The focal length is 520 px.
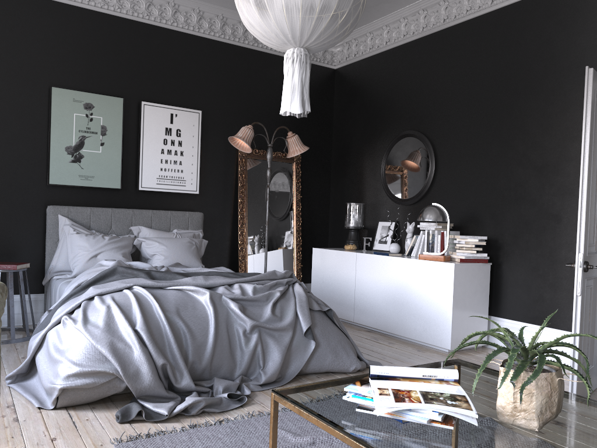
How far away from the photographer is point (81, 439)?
280cm

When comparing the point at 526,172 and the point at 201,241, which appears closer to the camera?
the point at 526,172

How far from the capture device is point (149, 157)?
621 cm

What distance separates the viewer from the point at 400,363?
15.1 feet

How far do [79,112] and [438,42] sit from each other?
13.7 ft

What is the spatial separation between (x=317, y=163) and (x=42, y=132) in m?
3.65

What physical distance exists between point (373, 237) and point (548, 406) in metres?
5.26

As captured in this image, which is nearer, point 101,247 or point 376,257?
point 101,247

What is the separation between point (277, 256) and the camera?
7129 millimetres

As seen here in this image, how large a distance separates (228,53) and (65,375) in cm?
484

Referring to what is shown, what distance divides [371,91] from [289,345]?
4246mm

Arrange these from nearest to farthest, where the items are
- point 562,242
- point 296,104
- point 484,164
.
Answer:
1. point 296,104
2. point 562,242
3. point 484,164

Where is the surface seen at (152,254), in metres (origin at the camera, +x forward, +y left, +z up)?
(5.66, 1.60, -0.22)

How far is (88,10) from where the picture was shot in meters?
5.82

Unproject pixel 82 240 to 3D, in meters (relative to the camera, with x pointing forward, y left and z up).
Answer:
(5.32, 2.22, -0.06)

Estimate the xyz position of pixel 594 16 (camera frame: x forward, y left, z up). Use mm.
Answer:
(4560, -2610, 1920)

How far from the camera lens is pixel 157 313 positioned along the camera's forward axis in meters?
3.61

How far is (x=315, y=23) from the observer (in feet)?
9.31

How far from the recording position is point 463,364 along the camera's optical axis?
2.50m

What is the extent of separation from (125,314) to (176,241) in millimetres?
2351

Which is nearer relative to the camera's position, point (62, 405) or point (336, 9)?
point (336, 9)

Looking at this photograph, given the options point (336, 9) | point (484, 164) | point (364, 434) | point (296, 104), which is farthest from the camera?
point (484, 164)

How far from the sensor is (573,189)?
15.4 ft
